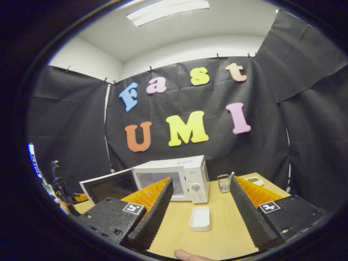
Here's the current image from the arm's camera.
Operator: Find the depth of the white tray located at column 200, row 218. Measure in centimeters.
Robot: 30.8
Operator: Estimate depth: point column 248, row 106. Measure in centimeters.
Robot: 82.1
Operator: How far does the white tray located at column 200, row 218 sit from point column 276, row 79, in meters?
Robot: 1.221
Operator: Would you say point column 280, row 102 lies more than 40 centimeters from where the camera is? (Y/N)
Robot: Y
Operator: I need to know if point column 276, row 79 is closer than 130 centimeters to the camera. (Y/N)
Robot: Y
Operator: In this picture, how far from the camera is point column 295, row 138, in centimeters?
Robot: 51.0
